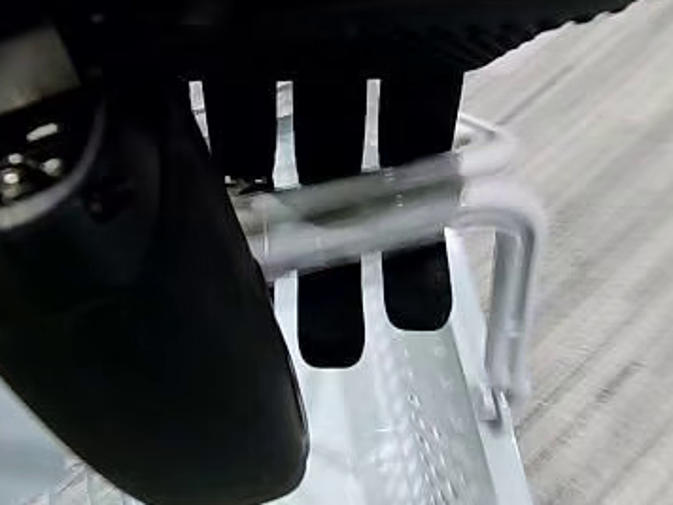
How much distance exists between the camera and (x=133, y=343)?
6.1 cm

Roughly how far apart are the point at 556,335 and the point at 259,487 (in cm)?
69.7

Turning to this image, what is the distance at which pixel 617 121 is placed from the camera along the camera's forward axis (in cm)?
91.5

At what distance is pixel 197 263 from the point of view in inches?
2.44

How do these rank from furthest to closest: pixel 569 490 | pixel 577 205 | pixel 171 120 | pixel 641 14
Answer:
pixel 641 14 > pixel 577 205 > pixel 569 490 > pixel 171 120

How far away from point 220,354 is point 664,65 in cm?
109.7

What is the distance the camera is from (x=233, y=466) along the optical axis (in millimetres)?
79

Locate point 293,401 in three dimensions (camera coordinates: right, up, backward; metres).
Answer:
(-0.007, -0.023, -0.086)

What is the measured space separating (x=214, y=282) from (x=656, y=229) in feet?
2.770

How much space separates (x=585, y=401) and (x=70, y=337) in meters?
0.704

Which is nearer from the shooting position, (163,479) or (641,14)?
(163,479)

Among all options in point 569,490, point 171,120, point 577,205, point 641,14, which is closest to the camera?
point 171,120

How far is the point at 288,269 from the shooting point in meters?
0.102

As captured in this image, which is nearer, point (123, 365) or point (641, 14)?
point (123, 365)

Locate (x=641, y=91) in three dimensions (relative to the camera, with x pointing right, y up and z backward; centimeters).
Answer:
(47.5, 25.2, -94.6)

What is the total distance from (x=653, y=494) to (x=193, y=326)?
68.2cm

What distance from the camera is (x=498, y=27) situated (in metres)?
0.067

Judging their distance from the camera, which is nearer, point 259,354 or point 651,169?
point 259,354

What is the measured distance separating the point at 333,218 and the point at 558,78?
1.010 meters

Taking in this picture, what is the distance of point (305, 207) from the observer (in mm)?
103

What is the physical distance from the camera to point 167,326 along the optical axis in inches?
2.43

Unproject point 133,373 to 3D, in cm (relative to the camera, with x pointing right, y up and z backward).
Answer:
(-2.3, -1.4, -6.3)

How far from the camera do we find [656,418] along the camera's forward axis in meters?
0.650
